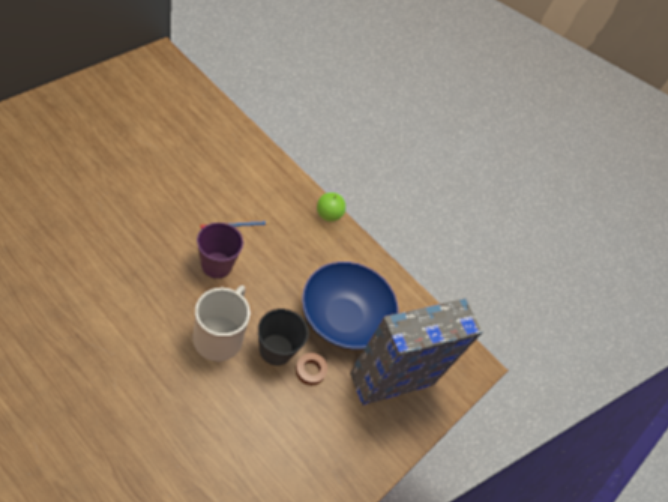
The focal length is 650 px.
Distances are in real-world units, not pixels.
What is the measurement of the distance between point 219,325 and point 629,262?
1821mm

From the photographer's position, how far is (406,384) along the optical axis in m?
1.135

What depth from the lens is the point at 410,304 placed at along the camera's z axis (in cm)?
130.3

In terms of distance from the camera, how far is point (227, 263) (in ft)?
3.867

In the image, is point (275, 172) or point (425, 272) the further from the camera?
point (425, 272)

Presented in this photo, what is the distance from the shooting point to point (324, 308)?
4.089ft

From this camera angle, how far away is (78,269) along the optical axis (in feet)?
3.866

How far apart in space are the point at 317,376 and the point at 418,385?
18.5cm

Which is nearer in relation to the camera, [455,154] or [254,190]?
[254,190]

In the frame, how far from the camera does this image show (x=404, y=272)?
52.88 inches

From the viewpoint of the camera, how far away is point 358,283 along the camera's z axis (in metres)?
1.279

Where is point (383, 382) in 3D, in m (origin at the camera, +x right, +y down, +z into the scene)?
(0.083, 0.219, 1.078)

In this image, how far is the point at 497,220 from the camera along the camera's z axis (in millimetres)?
2407

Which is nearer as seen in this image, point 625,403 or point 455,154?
point 625,403

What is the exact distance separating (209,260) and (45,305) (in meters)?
0.296

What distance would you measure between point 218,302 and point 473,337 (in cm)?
44.3

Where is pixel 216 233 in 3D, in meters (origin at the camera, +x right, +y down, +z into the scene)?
(-0.221, -0.033, 1.222)
